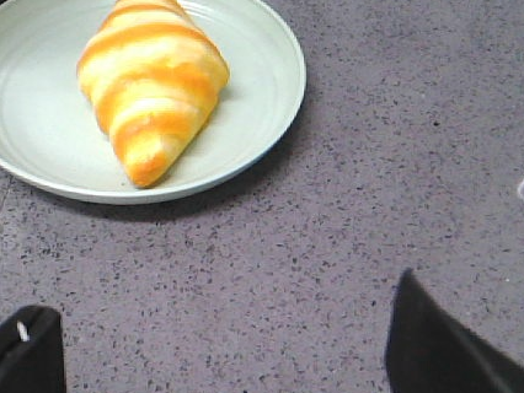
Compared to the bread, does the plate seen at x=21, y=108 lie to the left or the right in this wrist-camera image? left
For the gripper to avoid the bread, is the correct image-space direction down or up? down
